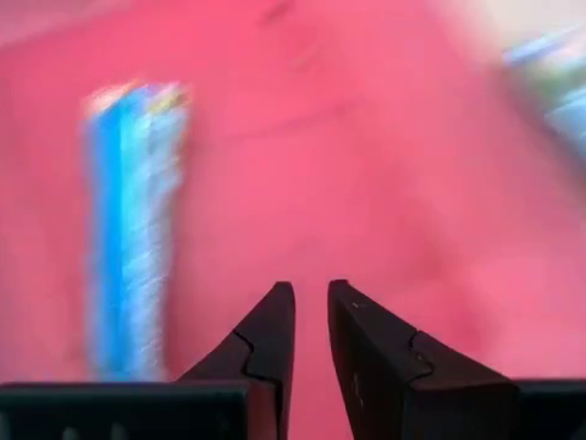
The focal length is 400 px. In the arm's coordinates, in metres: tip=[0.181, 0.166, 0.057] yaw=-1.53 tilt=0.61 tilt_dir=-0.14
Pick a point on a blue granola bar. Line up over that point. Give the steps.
Blue granola bar: at (132, 232)
Spot straight below the gripper: (277, 304)
Gap right in the picture ≈ -0.062 m
Gap up in the picture ≈ 0.031 m
Picture right, in the arm's axes = (cos(yaw), sin(yaw)) = (cos(-1.53), sin(-1.53)) = (0.041, -0.999)
Picture up, in the arm's axes = (-sin(yaw), cos(yaw)) = (0.999, 0.041)
Move = gap right × picture right + gap up × picture up = -0.062 × (0.041, -0.999) + 0.031 × (0.999, 0.041) = (0.028, 0.063) m
Target = tip + move = (0.181, 0.166) + (0.028, 0.063) = (0.209, 0.229) m
Length of the move = √(0.028² + 0.063²) = 0.069 m
Lined up before moving (within 0.02 m)? 0.069 ≥ 0.02, so no
